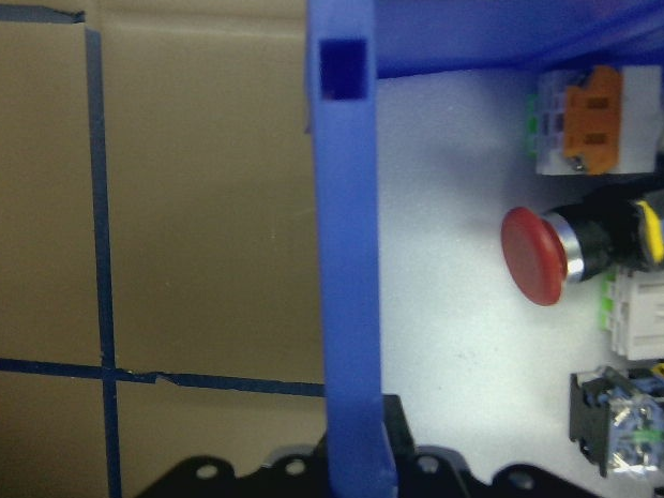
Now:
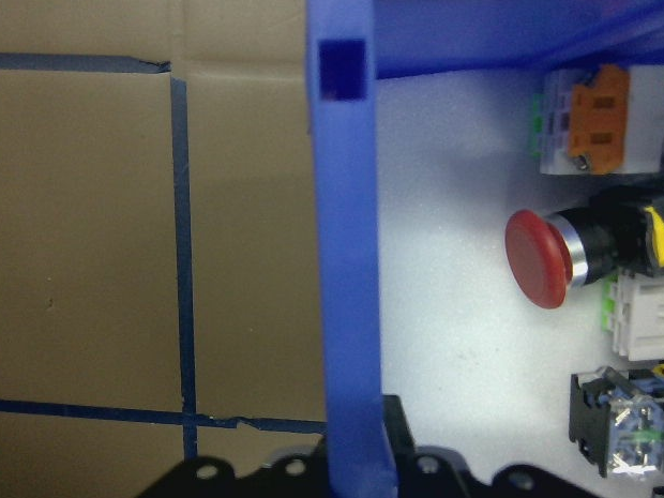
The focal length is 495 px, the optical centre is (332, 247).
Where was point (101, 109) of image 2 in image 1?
[19, 57]
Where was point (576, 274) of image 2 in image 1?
moved
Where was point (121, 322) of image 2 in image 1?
[39, 275]
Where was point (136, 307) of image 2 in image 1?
[54, 260]
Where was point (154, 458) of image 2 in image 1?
[73, 413]
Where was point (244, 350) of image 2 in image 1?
[163, 306]
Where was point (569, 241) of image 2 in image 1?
moved
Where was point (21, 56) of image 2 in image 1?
out of view
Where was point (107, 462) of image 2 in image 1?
[25, 415]
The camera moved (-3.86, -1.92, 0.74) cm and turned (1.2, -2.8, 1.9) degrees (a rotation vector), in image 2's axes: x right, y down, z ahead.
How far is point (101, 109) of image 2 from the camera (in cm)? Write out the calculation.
Match in image 1: (19, 57)
Lens distortion: small
Corrected for the turn = (19, 57) rotated by (-1.2, 2.8, -1.9) degrees = (48, 84)
Shift in x = 48 − 101 = -53 px
Pixels from centre = 48 − 332 = -284 px
Depth = (focal length × move right − pixels from centre × move ahead) ÷ shift = (495 × (-3.86) − (-284) × 0.74) ÷ (-53) = (-1910.7 − (-210.16)) ÷ (-53) = -1700.54 ÷ (-53) = 32.1 cm
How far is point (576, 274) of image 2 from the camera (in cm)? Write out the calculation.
Match in image 1: it moved, so can't triangulate
Estimated depth ≈ 22.8 cm
